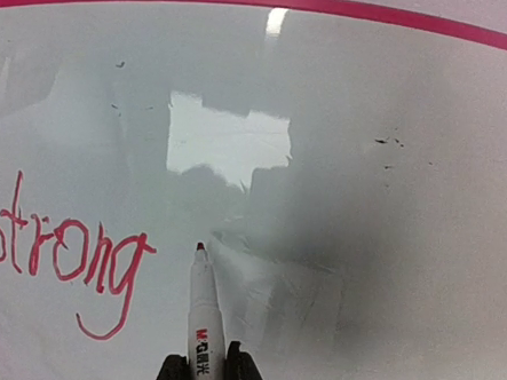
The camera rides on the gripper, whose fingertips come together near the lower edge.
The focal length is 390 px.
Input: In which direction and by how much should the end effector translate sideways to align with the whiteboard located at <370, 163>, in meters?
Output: right: 0.059 m
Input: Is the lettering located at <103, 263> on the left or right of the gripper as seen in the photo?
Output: left
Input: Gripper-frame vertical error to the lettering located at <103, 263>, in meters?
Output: down: 0.030 m
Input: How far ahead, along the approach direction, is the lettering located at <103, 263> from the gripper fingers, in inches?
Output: ~3.1 in
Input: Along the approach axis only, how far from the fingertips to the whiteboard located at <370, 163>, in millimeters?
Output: ~63 mm
